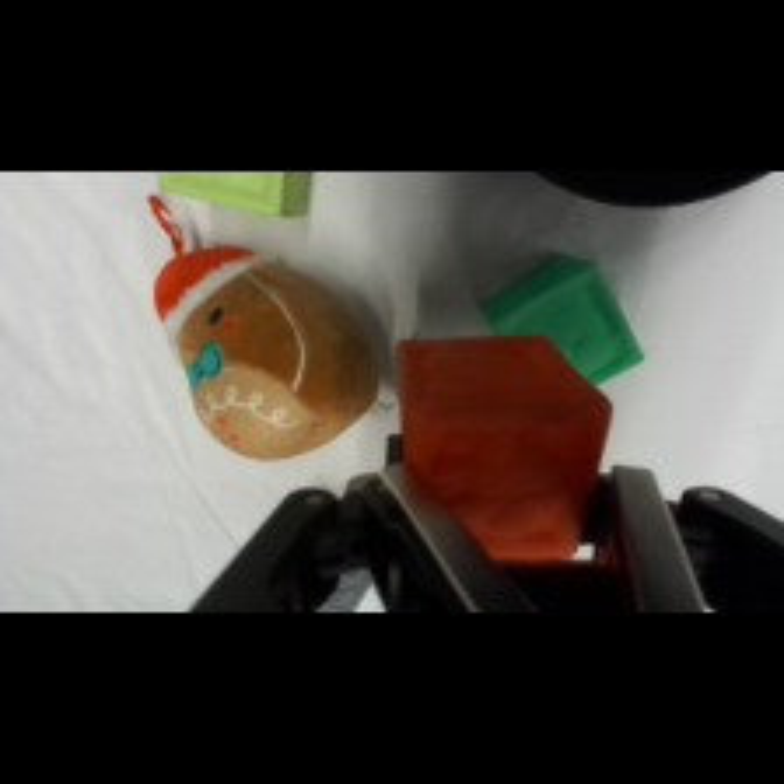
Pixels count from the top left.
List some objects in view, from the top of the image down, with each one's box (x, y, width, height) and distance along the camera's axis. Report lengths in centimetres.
brown gingerbread plush toy: [150, 200, 228, 262]; 18.1 cm
green cube: [483, 256, 161, 129]; 19.7 cm

